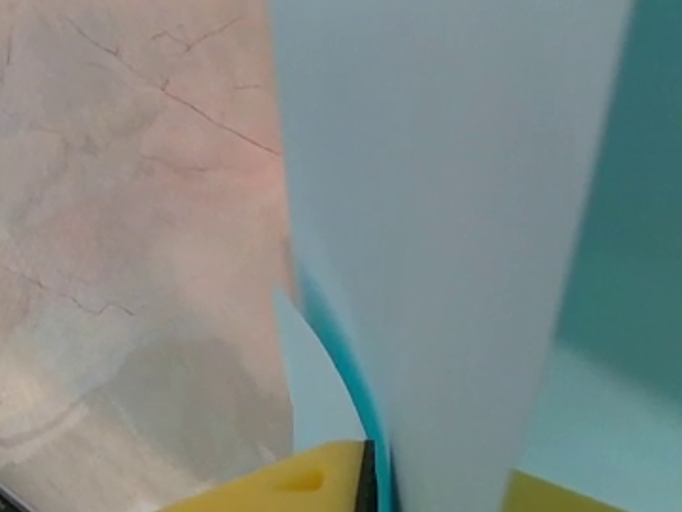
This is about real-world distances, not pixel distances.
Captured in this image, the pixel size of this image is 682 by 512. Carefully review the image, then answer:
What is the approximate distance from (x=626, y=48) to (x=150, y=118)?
0.100 m

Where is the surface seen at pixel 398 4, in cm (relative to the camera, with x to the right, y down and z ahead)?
(0.8, -3.4, 9.9)

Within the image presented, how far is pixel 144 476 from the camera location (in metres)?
0.251

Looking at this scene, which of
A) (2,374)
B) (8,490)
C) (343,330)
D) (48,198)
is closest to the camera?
(343,330)

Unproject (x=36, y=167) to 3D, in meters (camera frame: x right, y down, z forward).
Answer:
(-0.080, -0.023, 0.198)

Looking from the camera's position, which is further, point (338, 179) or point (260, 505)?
point (338, 179)

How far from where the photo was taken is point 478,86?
0.096 meters

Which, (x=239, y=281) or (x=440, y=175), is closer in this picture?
(x=440, y=175)

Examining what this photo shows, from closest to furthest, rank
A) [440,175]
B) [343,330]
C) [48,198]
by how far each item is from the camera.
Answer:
1. [440,175]
2. [343,330]
3. [48,198]

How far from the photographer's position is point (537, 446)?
120 millimetres

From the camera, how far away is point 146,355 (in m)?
0.206

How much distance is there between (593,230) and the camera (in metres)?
0.096

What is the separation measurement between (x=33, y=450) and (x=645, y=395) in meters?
0.290

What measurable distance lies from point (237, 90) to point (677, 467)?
0.300ft

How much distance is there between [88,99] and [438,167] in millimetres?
93

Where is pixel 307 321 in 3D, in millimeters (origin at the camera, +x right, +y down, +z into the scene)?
(-6, 13, 149)

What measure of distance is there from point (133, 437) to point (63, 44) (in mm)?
131

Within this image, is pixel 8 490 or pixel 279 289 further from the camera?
pixel 8 490

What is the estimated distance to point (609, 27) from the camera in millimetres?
81

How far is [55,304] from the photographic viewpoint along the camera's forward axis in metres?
0.233

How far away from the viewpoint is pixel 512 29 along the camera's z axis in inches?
3.49

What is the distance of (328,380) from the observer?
0.500ft

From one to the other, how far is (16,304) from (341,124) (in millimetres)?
182
